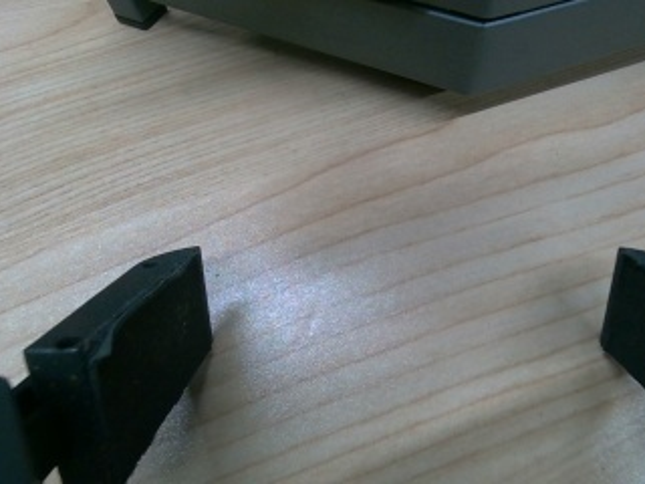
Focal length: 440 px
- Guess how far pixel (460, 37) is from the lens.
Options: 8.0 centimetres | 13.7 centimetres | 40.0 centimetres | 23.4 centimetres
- 13.7 centimetres
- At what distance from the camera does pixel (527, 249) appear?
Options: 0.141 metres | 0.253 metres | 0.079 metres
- 0.141 metres
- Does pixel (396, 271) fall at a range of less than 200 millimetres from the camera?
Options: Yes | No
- Yes
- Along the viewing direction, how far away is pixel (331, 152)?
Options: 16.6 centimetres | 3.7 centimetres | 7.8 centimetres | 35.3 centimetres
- 16.6 centimetres
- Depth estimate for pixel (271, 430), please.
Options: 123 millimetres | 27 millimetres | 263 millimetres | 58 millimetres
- 123 millimetres
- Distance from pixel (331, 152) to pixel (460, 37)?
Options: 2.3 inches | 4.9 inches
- 2.3 inches
